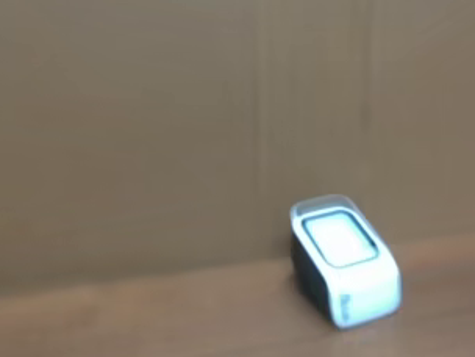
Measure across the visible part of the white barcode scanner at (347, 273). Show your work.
True size: about 15.8 cm
Endpoints: (322, 197), (363, 322)
Size in the image = sqrt((363 - 322)^2 + (322 - 197)^2) = 132 px
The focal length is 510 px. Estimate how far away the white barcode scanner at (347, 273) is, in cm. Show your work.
Distance = focal length * true size / size in the image = 510 * 15.8 / 132 = 61.0 cm
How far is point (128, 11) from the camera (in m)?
0.57
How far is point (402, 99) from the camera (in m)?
0.66
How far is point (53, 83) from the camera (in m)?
0.59
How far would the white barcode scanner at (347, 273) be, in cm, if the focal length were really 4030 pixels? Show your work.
Distance = focal length * true size / size in the image = 4030 * 15.8 / 132 = 482.4 cm
